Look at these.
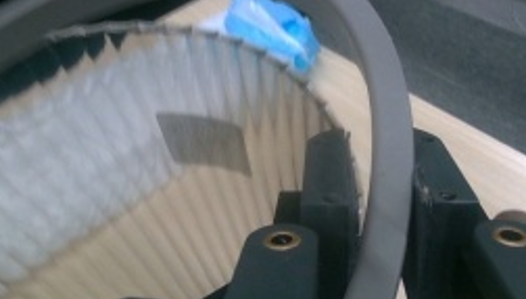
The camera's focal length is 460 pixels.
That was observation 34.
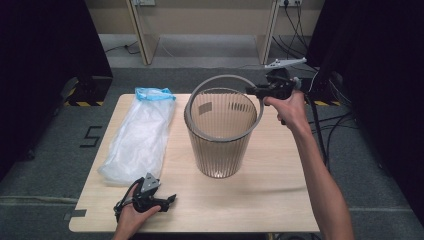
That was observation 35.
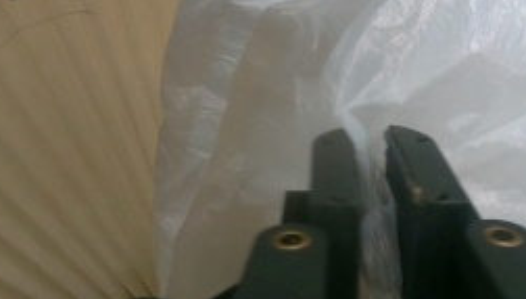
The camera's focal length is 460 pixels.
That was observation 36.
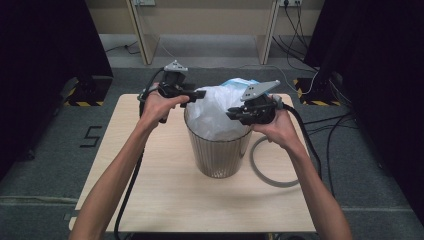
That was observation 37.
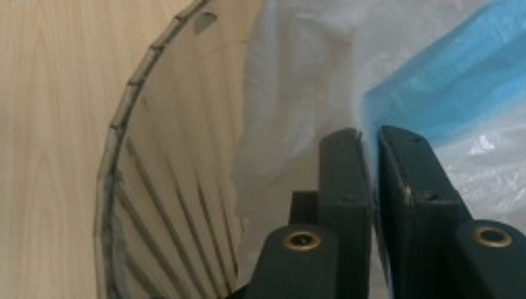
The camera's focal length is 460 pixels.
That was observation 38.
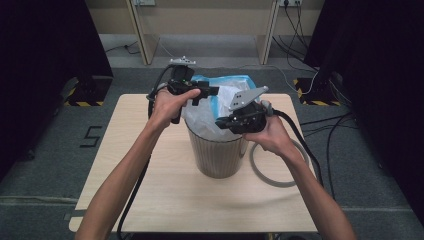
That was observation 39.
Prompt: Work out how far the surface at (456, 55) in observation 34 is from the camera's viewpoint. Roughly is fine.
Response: around 1.5 meters

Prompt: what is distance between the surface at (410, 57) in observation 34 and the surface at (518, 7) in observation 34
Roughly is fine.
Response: around 0.5 meters

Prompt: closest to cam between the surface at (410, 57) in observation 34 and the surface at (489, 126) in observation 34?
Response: the surface at (489, 126) in observation 34

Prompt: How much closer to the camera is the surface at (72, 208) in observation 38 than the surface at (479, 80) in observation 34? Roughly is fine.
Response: 1.0 meters

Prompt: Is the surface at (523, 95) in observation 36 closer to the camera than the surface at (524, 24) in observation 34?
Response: yep

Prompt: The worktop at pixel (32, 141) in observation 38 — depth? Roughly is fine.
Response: around 0.4 meters

